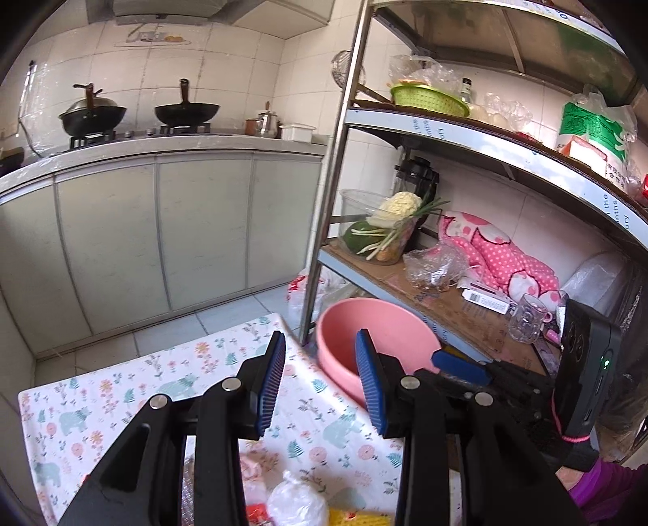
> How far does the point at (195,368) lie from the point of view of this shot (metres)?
0.317 metres.
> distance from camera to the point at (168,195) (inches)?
29.0 inches.
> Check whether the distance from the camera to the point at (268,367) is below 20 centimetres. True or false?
True.
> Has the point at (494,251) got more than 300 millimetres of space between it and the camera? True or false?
True.
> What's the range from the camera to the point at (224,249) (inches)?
40.3 inches.
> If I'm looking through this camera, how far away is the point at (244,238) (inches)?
42.0 inches.
